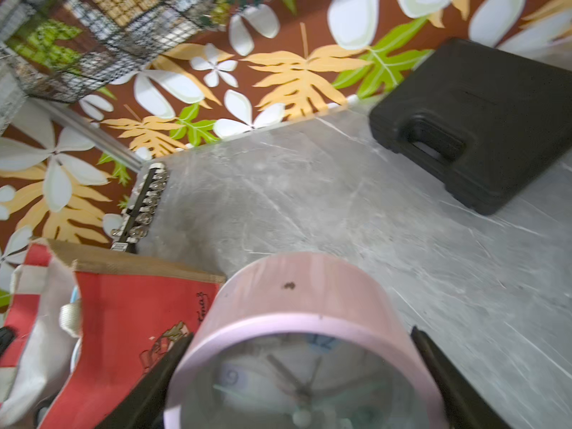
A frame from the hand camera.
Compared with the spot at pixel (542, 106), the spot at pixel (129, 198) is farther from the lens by 47.0 cm.
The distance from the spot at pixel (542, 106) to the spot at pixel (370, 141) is 23.0 cm.
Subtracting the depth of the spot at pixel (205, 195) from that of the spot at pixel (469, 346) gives -32.2 cm.
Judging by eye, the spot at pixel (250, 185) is 55.8 cm from the camera.
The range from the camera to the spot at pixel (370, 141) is 46.4 cm.
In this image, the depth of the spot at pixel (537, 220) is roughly 30.8 cm.
